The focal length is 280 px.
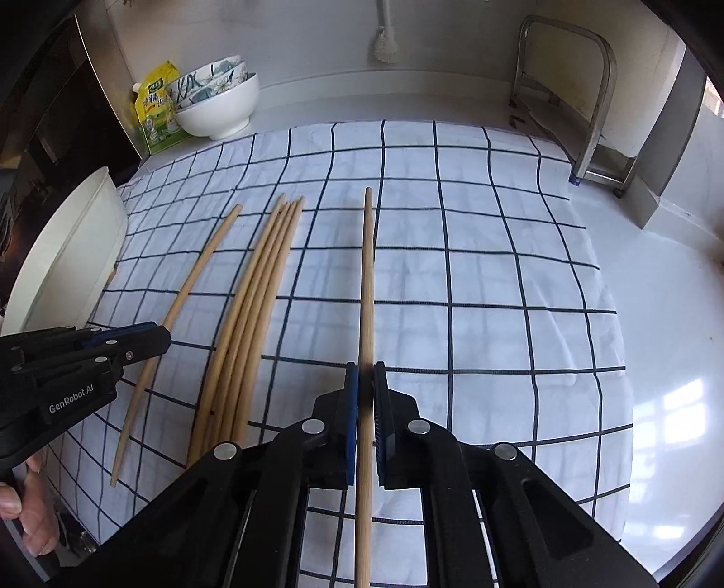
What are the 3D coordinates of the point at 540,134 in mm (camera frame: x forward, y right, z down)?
(239, 217, -214)

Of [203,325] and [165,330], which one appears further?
[203,325]

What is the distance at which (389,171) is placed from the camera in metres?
0.22

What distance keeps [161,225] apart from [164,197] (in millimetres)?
60

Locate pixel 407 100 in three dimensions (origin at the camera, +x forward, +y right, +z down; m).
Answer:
(0.313, 0.063, -0.297)

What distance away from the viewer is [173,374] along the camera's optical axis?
0.496 feet

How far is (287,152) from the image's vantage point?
241 millimetres

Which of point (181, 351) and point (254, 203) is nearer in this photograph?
point (181, 351)

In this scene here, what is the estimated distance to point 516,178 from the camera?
0.655ft

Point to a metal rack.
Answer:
(597, 113)

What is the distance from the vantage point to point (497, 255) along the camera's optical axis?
166 millimetres

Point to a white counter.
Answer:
[656, 317]

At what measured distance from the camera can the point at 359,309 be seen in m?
0.16

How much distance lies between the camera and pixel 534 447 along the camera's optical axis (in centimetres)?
11.0

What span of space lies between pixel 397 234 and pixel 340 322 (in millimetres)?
73

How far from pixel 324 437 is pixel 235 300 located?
126 mm

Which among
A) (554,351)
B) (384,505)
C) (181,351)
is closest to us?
(384,505)

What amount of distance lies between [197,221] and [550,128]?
1.323 ft

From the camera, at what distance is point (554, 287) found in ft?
0.49
